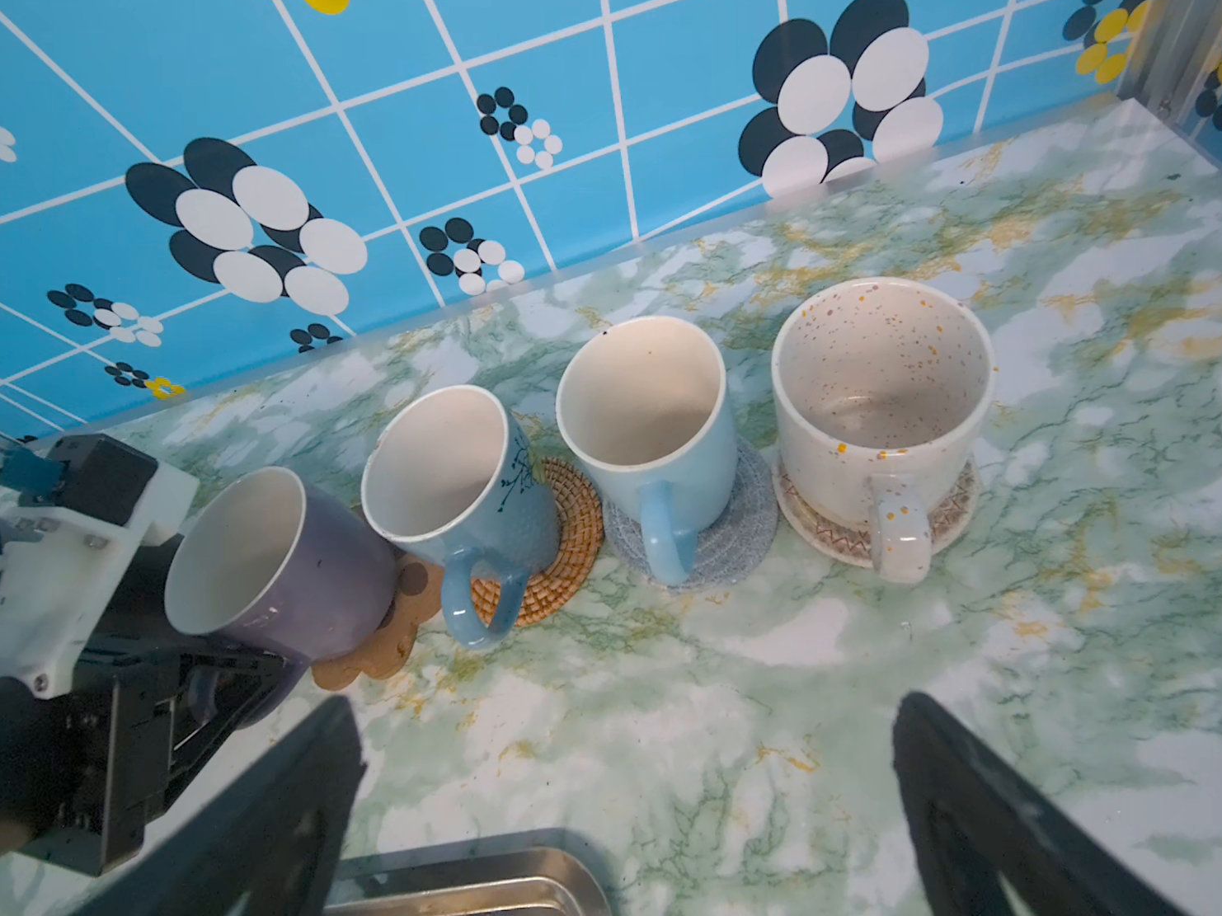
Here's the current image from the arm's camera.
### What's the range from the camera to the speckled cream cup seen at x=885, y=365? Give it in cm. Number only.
30.1

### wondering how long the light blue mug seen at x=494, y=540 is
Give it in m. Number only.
0.115

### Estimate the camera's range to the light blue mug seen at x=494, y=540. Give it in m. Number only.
0.275

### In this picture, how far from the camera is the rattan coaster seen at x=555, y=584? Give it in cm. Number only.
33.5

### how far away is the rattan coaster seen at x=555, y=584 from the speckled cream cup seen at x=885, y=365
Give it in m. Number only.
0.222

